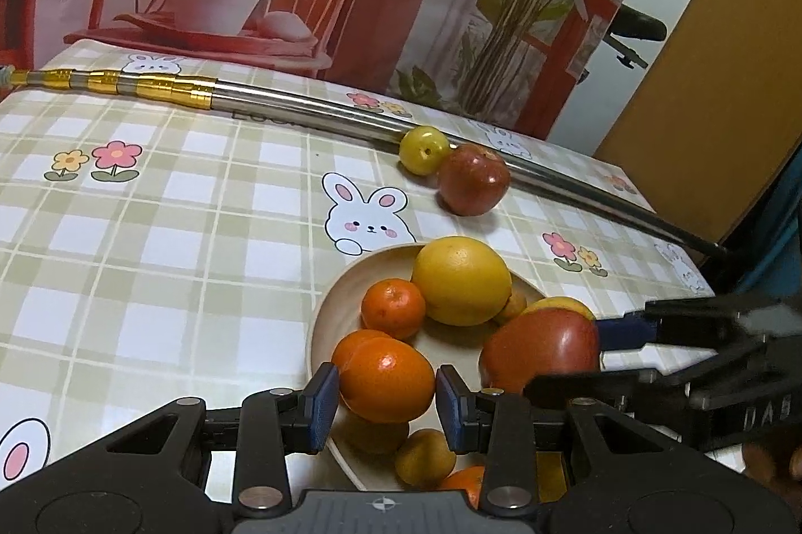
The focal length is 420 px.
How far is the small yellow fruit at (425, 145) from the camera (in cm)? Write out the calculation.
Actual size ~ 4.7 cm
Endpoints: (408, 170), (437, 129)
Size in pixels = sqrt((437 - 408)**2 + (170 - 129)**2) = 50 px
Depth = focal length * actual size / size in pixels = 420 * 4.7 / 50 = 39.5 cm
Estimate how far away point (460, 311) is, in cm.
24.3
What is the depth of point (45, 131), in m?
0.26
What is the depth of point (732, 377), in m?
0.10
